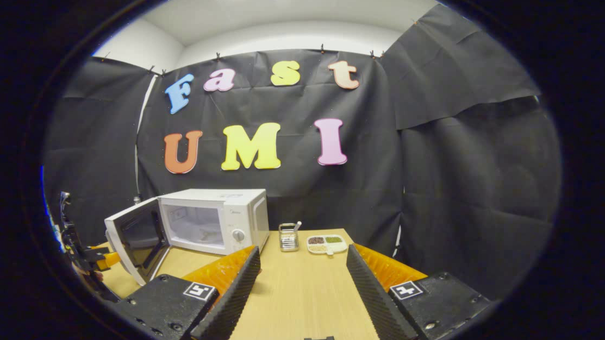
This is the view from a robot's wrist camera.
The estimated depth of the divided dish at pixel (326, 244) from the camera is 25.7 inches.
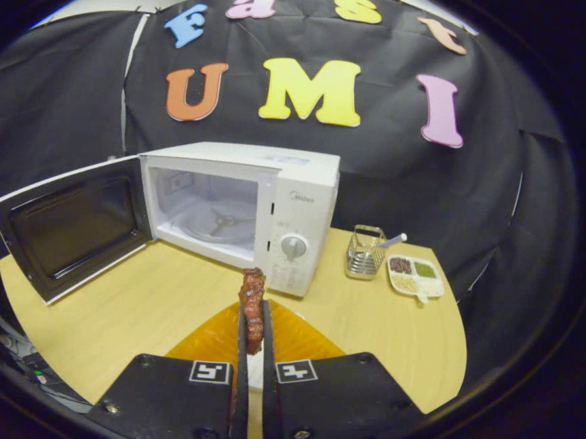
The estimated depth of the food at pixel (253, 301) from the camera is 5.1 inches.
